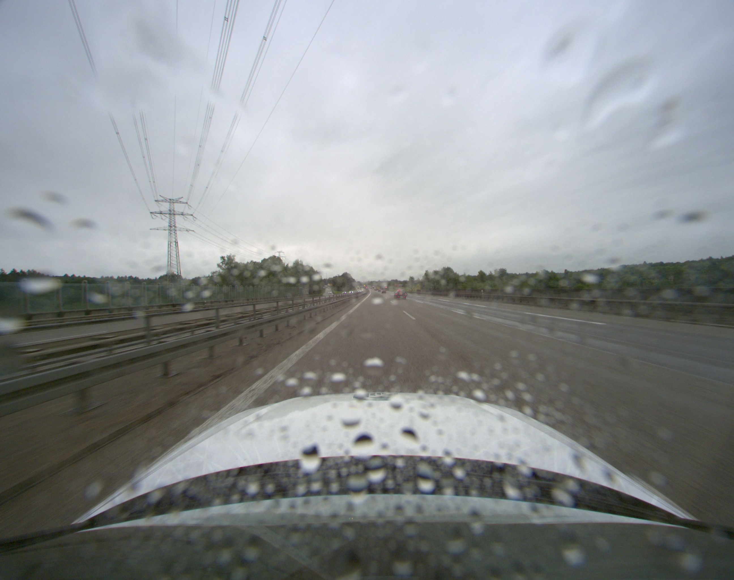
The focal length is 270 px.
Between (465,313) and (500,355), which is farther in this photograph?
(465,313)

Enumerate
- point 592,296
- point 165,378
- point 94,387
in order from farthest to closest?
point 592,296, point 165,378, point 94,387

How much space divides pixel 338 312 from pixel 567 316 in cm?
1419

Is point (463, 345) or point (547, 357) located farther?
point (463, 345)

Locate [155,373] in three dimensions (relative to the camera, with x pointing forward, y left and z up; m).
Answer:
(4.99, 3.93, -1.52)

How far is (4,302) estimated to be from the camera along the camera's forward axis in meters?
18.6

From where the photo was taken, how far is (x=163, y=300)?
3245cm

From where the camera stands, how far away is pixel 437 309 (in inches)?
854

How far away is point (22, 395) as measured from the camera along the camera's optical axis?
260 centimetres

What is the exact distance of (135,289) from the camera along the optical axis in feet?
94.0

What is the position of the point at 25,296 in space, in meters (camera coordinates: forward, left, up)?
(19.84, 25.05, -0.58)

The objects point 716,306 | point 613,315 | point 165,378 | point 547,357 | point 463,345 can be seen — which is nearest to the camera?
point 165,378

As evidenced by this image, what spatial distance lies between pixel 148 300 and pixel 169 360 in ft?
111

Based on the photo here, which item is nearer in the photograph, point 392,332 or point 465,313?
point 392,332

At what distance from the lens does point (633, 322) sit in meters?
12.0

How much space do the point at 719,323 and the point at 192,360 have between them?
18.5 meters

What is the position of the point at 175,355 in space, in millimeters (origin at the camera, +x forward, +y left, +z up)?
(4518, 3237, -1097)

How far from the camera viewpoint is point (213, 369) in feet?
17.5

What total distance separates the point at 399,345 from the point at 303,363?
278 centimetres

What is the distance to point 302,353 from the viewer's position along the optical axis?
692 centimetres

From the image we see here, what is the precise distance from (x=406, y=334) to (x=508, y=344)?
127 inches

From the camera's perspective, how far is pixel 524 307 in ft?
76.7

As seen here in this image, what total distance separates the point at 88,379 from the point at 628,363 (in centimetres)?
879
